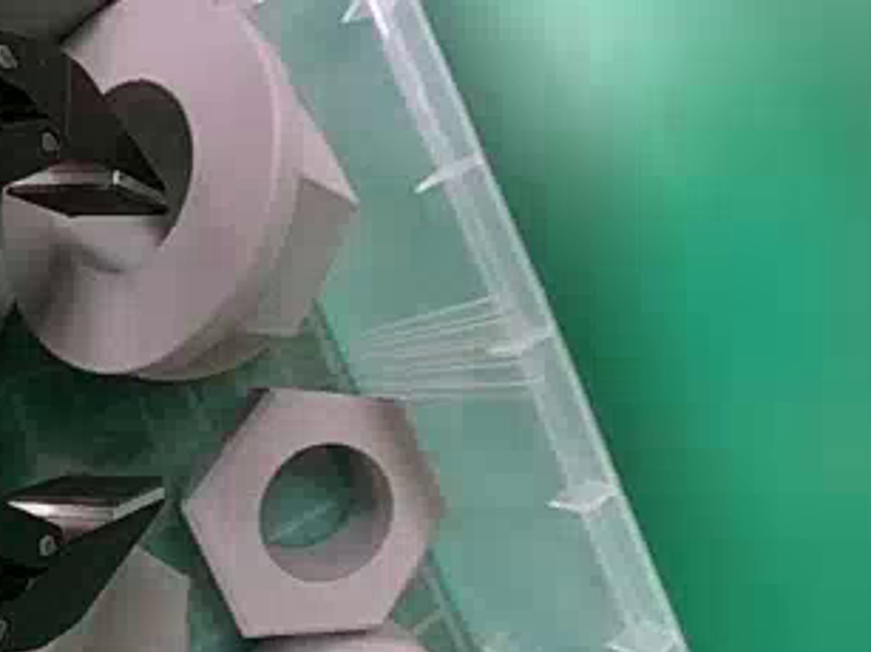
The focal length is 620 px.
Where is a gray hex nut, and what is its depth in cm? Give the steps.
Position in the image: (324, 588)
Opposite edges: (263, 397), (373, 628)
Apparent size = sqrt((373 - 263)**2 + (628 - 397)**2) = 256 px
Real size ~ 9.4 cm
Distance from the camera = focal length * real size / apparent size = 620 * 9.4 / 256 = 22.8 cm
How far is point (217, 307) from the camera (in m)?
0.15
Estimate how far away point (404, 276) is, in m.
0.20
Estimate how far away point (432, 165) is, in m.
0.16
